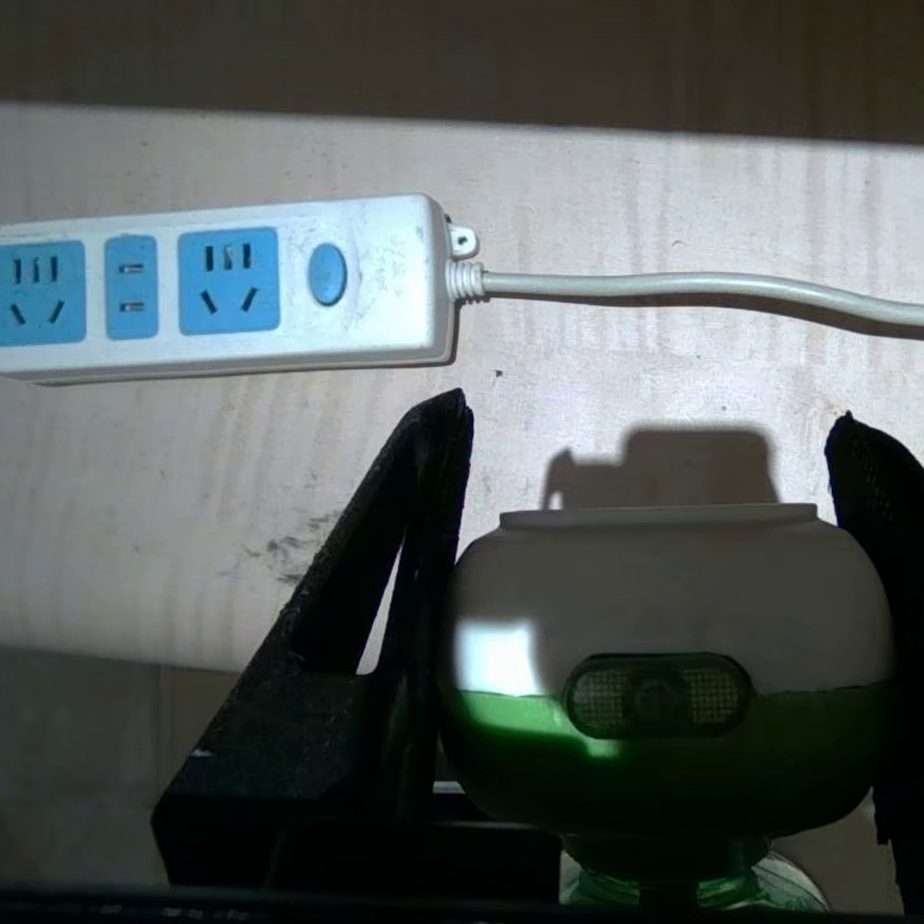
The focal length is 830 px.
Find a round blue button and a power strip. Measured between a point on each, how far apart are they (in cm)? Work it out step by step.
Round blue button: pixel (325, 273), depth: about 27.1 cm
Power strip: pixel (267, 286), depth: about 27.3 cm
Difference in the image plane: about 2.0 cm
Depth difference = 27.3 - 27.1 = 0.2 cm
Distance = sqrt(difference in the image plane^2 + depth difference^2) = sqrt(2.0^2 + 0.2^2) = 2.0 cm
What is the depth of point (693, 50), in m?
0.290
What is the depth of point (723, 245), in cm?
29.1
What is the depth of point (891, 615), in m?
0.093
